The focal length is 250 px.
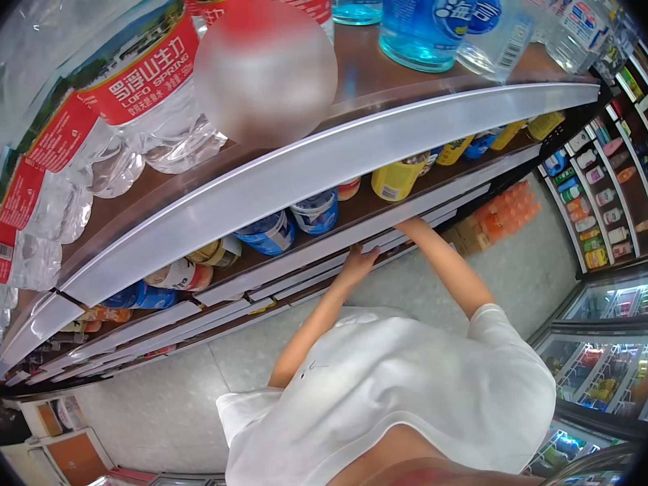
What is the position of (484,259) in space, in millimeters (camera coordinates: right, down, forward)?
(1020, 106, 1352)

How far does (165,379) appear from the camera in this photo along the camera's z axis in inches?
48.77

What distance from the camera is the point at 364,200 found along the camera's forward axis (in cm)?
55.8

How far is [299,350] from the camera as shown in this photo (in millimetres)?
418

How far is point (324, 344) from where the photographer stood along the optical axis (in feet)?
1.156

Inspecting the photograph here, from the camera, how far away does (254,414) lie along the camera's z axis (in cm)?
25.8

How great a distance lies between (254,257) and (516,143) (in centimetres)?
63.8

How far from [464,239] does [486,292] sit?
0.817 meters

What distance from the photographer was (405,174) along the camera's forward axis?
0.302m

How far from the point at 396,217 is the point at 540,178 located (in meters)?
1.905

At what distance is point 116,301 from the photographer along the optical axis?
255 millimetres

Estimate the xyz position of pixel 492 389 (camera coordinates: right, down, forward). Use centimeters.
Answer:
(17.3, 15.1, 17.9)

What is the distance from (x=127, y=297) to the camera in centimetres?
26.3

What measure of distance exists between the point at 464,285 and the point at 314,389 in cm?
30.5

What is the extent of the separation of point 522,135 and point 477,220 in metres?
0.593

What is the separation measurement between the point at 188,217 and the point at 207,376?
5.250 ft

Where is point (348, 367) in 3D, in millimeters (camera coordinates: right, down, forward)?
(31, 154, 282)

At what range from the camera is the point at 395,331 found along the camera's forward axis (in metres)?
0.347
